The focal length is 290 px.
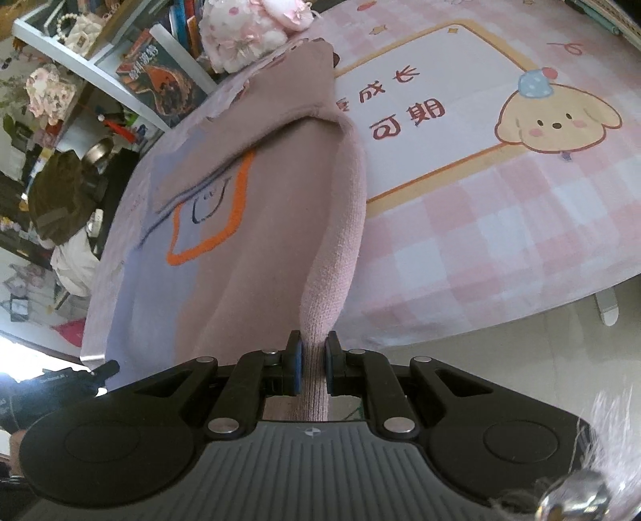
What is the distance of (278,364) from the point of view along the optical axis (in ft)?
0.31

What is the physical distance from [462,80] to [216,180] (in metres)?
0.27

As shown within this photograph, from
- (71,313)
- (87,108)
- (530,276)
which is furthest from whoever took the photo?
(71,313)

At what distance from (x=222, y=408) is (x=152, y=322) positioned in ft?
0.84

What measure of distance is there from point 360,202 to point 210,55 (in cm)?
55.6

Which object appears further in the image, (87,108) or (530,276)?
(87,108)

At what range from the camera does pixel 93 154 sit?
2.372ft

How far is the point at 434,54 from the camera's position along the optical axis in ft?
0.69

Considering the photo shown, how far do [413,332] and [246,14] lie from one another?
556 millimetres

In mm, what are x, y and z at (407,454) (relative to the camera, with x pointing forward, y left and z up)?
(46, -18, -35)

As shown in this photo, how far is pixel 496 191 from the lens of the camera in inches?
5.60

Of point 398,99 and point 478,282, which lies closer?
point 478,282

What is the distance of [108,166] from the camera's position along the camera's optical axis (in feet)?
2.46

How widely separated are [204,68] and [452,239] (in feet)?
2.23

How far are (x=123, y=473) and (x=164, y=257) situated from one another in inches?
13.16

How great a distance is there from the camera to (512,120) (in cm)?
14.7

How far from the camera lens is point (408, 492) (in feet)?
0.12

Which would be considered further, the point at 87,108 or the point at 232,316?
the point at 87,108

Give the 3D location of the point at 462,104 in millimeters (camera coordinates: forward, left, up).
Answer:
(175, -112, 119)

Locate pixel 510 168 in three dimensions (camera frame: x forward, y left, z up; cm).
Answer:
(14.0, -11.8, 5.8)

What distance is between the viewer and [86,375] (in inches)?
10.56

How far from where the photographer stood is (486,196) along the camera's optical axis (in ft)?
0.48

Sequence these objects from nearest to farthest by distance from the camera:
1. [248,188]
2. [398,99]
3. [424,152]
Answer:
[424,152] → [398,99] → [248,188]
